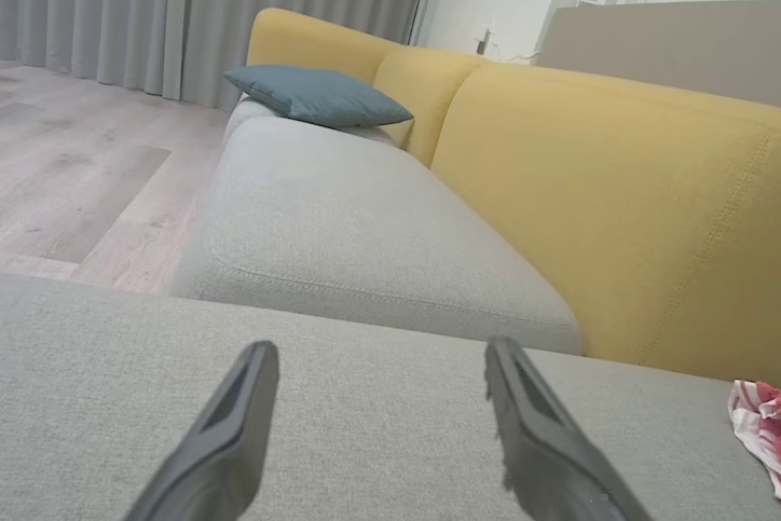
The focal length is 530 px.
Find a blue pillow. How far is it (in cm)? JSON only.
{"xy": [318, 96], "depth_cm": 163.9}
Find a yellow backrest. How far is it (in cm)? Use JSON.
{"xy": [693, 207], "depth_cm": 67.1}
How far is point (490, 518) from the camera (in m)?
0.29
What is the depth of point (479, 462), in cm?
33.1
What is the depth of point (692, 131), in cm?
71.2
